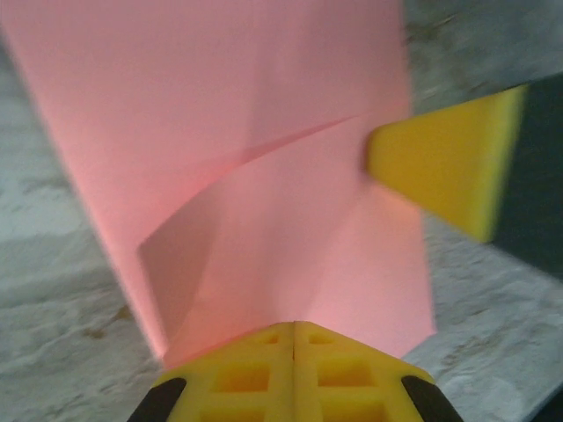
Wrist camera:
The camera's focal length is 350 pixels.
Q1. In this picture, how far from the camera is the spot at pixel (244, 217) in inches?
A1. 3.6

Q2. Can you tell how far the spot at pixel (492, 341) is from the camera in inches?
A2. 6.9

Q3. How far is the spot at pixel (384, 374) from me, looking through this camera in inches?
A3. 2.5

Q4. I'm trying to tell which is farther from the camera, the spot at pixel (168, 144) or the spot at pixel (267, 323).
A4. spot at pixel (267, 323)

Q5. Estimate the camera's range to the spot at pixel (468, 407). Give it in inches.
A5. 7.1

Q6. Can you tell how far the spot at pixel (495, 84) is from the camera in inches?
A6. 5.2

